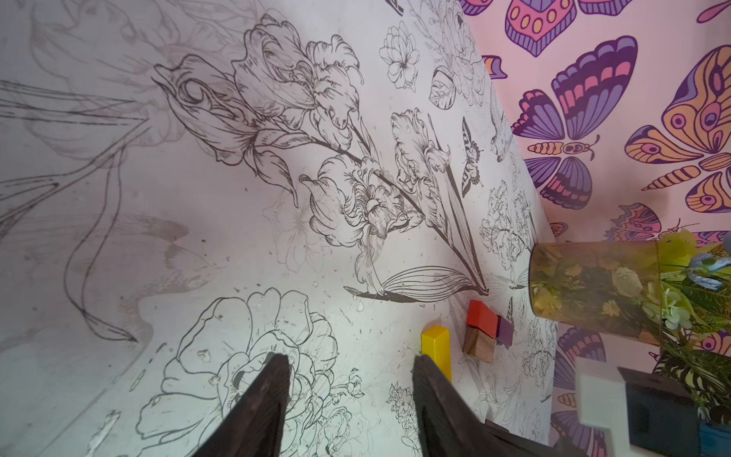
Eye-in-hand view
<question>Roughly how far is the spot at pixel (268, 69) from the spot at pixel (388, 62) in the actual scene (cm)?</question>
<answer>Around 12.4cm.</answer>
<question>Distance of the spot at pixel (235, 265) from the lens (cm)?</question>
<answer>14.1cm or so.</answer>
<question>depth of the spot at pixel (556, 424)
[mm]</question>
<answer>Estimated at 619mm.</answer>
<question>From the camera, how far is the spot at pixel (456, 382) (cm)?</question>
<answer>The camera is 30.2cm from the spot at pixel (456, 382).</answer>
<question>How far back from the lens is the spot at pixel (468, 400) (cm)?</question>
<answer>Approximately 32.1cm.</answer>
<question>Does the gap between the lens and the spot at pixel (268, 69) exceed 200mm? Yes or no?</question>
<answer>No</answer>
